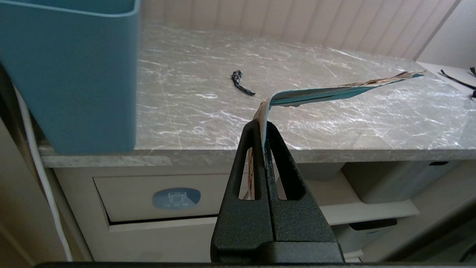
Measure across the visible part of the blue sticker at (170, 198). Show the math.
Real size ≈ 10.1 cm
Opposite edges: (152, 198), (199, 198)
Apparent size = 199 − 152 = 47 px
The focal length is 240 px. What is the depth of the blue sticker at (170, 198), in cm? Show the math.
Distance from the camera = focal length × real size ÷ apparent size = 240 × 10.1 ÷ 47 = 51.6 cm
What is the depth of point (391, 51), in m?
0.94
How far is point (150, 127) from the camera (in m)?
0.36
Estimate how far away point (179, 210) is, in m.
0.57
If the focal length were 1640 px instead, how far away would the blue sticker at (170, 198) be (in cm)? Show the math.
Distance from the camera = focal length × real size ÷ apparent size = 1640 × 10.1 ÷ 47 = 352.4 cm
